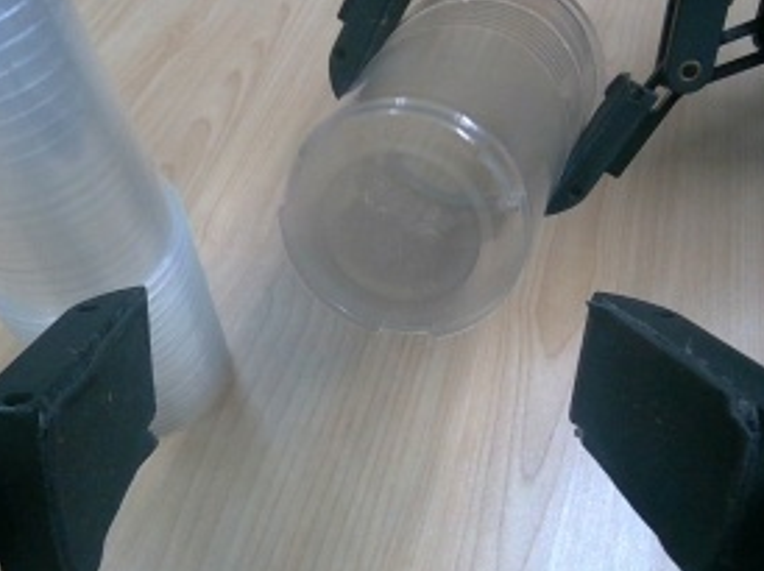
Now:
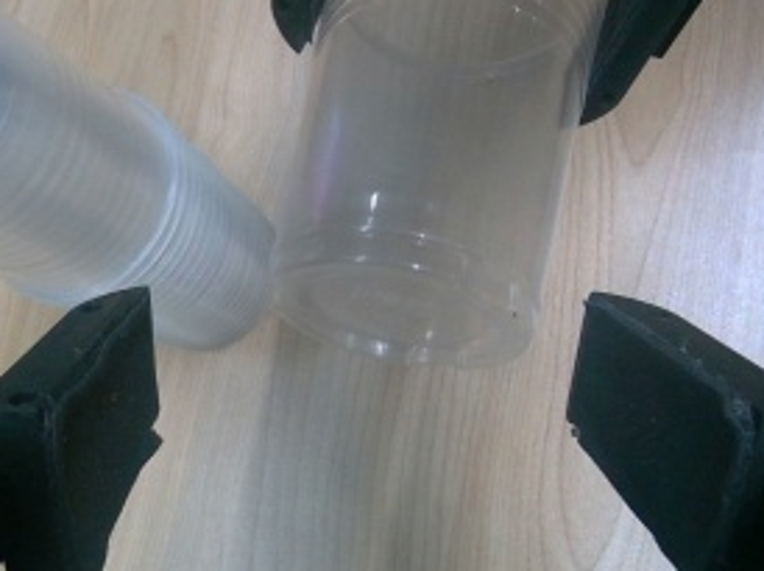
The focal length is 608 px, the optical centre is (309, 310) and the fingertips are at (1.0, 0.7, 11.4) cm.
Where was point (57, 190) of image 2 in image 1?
[73, 212]
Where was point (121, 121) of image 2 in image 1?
[147, 184]
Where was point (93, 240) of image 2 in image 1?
[81, 271]
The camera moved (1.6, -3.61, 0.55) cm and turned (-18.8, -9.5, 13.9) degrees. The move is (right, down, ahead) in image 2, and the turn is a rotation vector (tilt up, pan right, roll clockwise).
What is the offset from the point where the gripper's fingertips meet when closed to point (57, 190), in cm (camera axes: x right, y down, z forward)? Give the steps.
Same point in image 1: (73, 212)
Lens distortion: small
With the camera's turn undone = (73, 212) rotated by (18.8, 9.5, -13.9) degrees = (124, 55)
Shift in y = 55 − 190 = -135 px
Pixels from centre = 55 − 310 = -255 px
Depth = (focal length × move down − pixels from centre × move ahead) ÷ shift = (608 × (-3.61) − (-255) × 0.55) ÷ (-135) = (-2194.88 − (-140.25)) ÷ (-135) = -2054.63 ÷ (-135) = 15.2 cm
Right of the camera = (x − centre x) × depth ÷ focal length = (57 − 309) × 15.2 ÷ 608 = -6.3 cm
Down from the camera = (y − centre y) × depth ÷ focal length = (190 − 310) × 15.2 ÷ 608 = -3.0 cm
Offset = (right, down, depth) − fingertips = (-6.3, -3.0, 15.2) − (1.0, 0.7, 11.4) = (-7.3, -3.7, 3.8) cm
Is that point where the fingertips would close? no
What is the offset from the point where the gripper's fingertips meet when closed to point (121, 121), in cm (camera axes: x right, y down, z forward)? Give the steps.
Same point in image 1: (147, 184)
Lens distortion: small
With the camera's turn undone = (147, 184) rotated by (18.8, 9.5, -13.9) degrees = (185, 0)
Shift in y = 0 − 121 = -121 px
Pixels from centre = 0 − 310 = -310 px
Depth = (focal length × move down − pixels from centre × move ahead) ÷ shift = (608 × (-3.61) − (-310) × 0.55) ÷ (-121) = (-2194.88 − (-170.5)) ÷ (-121) = -2024.38 ÷ (-121) = 16.7 cm
Right of the camera = (x − centre x) × depth ÷ focal length = (121 − 309) × 16.7 ÷ 608 = -5.2 cm
Down from the camera = (y − centre y) × depth ÷ focal length = (121 − 310) × 16.7 ÷ 608 = -5.2 cm
Offset = (right, down, depth) − fingertips = (-5.2, -5.2, 16.7) − (1.0, 0.7, 11.4) = (-6.2, -5.9, 5.3) cm
Is that point where the fingertips would close? no
